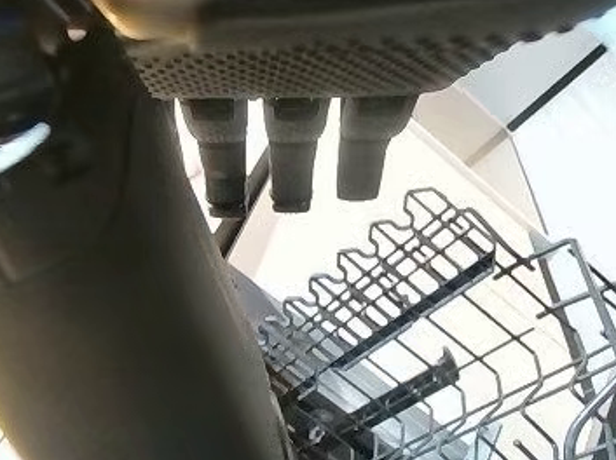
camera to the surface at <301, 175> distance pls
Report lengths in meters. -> Around 0.17 m
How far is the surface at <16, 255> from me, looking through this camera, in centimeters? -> Around 5 cm
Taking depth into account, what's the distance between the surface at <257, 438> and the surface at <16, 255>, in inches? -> Around 2 in
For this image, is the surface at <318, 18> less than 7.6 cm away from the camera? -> Yes
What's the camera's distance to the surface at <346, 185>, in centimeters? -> Around 16 cm
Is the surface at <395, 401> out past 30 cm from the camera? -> Yes
